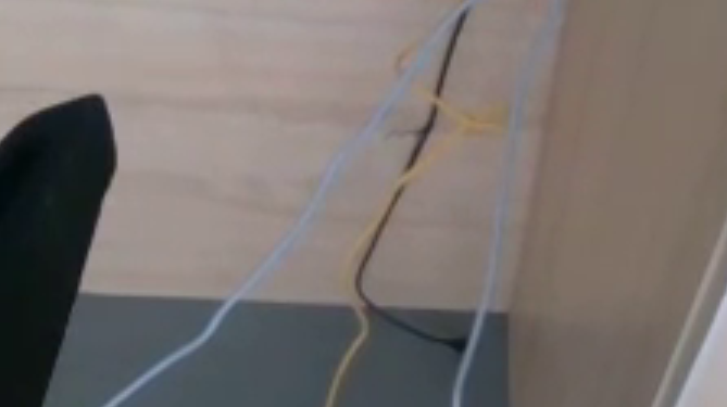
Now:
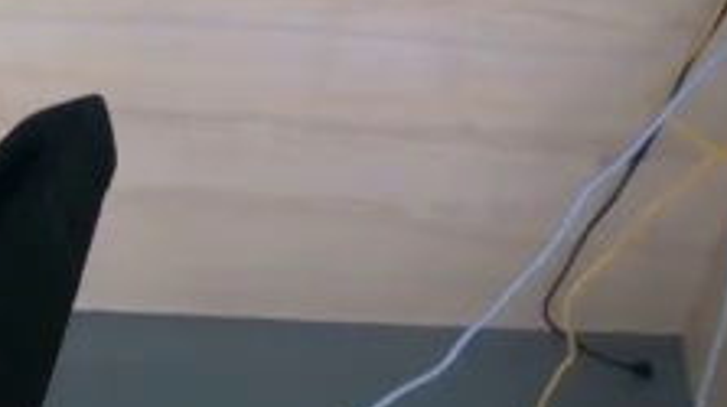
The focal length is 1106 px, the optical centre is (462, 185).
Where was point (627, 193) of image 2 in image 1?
[421, 167]
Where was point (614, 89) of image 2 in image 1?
[388, 60]
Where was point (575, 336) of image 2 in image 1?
[397, 314]
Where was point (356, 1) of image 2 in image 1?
out of view
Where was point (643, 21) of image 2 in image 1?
out of view
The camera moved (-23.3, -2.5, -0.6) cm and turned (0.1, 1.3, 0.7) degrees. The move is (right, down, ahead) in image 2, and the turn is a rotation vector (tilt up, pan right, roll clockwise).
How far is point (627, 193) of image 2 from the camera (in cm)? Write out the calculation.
Same point in image 1: (421, 167)
Lens distortion: small
With the camera's turn undone = (421, 167) rotated by (-0.1, -1.3, -0.7) degrees = (396, 170)
Shift in x = 396 − 627 = -231 px
Pixels from centre = 396 − 462 = -66 px
Depth = (focal length × move right − pixels from centre × move ahead) / shift = (1106 × (-23.3) − (-66) × (-0.6)) / (-231) = (-25769.8 − 39.6) / (-231) = -25809.4 / (-231) = 111.7 cm
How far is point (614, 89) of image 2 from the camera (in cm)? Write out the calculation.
Same point in image 1: (388, 60)
Lens distortion: small
With the camera's turn undone = (388, 60) rotated by (-0.1, -1.3, -0.7) degrees = (361, 63)
Shift in x = 361 − 614 = -253 px
Pixels from centre = 361 − 462 = -101 px
Depth = (focal length × move right − pixels from centre × move ahead) / shift = (1106 × (-23.3) − (-101) × (-0.6)) / (-253) = (-25769.8 − 60.6) / (-253) = -25830.4 / (-253) = 102.1 cm
